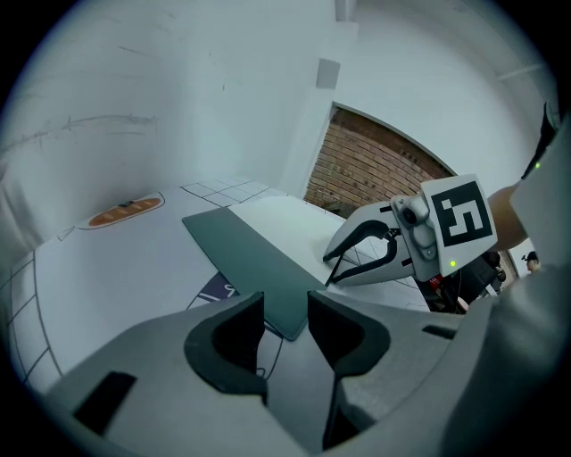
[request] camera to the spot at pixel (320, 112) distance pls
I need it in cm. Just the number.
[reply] 83
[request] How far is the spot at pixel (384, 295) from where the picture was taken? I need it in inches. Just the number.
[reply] 7
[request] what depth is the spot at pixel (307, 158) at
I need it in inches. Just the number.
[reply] 40
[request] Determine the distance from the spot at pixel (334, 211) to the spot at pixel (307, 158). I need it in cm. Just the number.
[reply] 55
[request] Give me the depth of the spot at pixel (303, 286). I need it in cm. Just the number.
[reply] 15
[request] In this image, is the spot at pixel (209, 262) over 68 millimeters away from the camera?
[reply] Yes.
